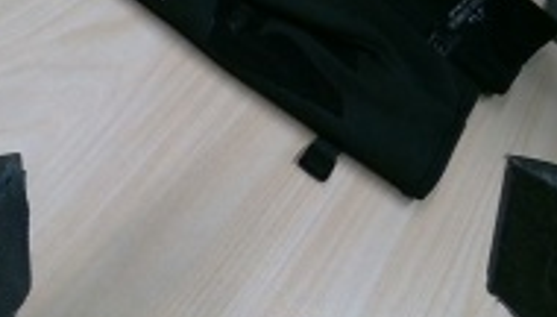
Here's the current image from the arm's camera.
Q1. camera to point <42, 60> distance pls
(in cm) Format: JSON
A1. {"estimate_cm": 22.8}

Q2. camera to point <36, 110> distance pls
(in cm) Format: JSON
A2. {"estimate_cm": 21.7}

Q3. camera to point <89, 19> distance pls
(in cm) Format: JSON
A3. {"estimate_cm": 24.8}

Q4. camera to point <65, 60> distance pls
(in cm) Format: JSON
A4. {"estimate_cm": 23.3}

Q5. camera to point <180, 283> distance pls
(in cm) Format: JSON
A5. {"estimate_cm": 20.7}

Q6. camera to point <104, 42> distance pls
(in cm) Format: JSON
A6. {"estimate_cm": 24.6}

